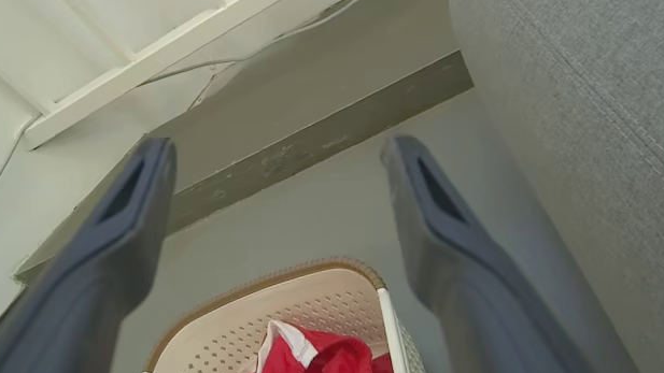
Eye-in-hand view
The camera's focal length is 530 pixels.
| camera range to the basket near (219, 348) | 24.1in |
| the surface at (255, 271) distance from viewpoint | 31.2in |
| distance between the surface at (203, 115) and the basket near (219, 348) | 21.2in |
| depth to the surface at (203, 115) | 40.3in |
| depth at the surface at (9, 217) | 37.3in |
